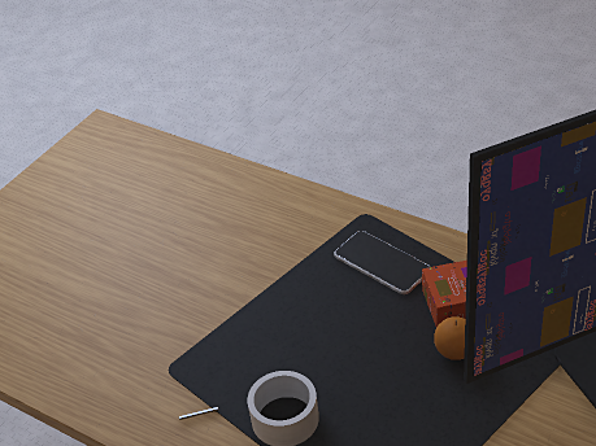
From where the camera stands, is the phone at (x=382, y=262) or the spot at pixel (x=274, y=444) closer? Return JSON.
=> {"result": "spot at pixel (x=274, y=444)"}
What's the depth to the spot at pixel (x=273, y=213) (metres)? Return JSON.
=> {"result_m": 1.74}
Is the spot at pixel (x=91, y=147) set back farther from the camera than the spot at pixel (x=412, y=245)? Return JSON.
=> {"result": true}
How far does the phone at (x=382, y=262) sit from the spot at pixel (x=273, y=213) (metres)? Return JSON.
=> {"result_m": 0.23}
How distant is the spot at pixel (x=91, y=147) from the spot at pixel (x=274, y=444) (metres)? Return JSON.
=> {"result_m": 0.78}
